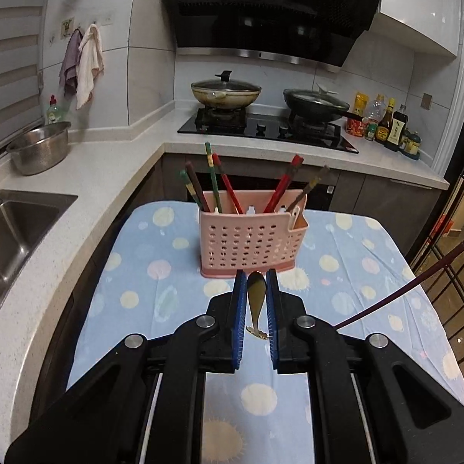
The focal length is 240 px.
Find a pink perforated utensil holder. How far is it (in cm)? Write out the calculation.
Position in the image: (253, 242)
Opposite edges: (200, 235), (305, 232)
Size in the image = √((305 - 200)² + (235 - 232)²) = 105 px
Real size ≈ 17.6 cm
Depth = focal length · real size / size in the image = 240 · 17.6 / 105 = 40.2 cm
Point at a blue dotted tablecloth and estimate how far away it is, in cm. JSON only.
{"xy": [148, 272], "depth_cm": 39.2}
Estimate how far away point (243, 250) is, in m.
0.385
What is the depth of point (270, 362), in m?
0.296
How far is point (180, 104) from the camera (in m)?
1.224
